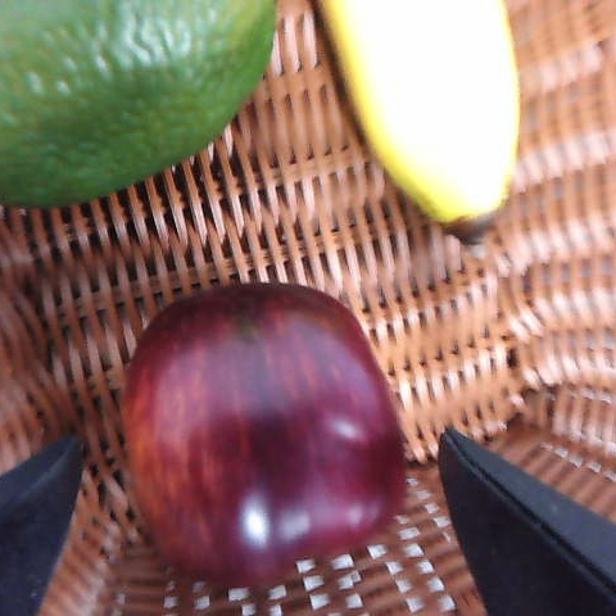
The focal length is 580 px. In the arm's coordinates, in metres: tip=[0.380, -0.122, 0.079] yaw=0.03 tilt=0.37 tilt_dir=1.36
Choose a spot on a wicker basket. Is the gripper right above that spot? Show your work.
Wicker basket: pixel (483, 309)
Spot straight below the gripper: (267, 448)
Gap right in the image: about 0.069 m
Gap up in the image: about 0.029 m
Image right, in the arm's axes = (cos(yaw), sin(yaw)) = (cos(0.03), sin(0.03)) = (1.000, 0.030)
Image up, in the arm's axes = (-sin(yaw), cos(yaw)) = (-0.030, 1.000)
Move = gap right * image right + gap up * image up = 0.069 * (1.000, 0.030) + 0.029 * (-0.030, 1.000) = (0.068, 0.031) m
Goal = tip + move = (0.380, -0.122) + (0.068, 0.031) = (0.448, -0.091) m
Length of the move = sqrt(0.068^2 + 0.031^2) = 0.075 m
Lined up (within 0.02 m)? 0.075 >= 0.02, so no
